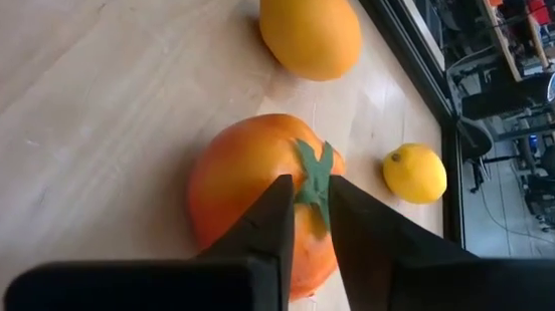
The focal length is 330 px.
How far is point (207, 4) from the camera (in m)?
0.19
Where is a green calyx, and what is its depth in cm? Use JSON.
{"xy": [313, 192], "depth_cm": 12.0}
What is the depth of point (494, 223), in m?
3.72
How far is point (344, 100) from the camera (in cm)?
28.8
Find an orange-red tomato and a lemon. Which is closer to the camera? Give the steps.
Orange-red tomato: at (250, 154), depth ~ 12.0 cm
Lemon: at (413, 170), depth ~ 27.8 cm
Depths: 12.0 < 27.8
Closer to the camera: orange-red tomato
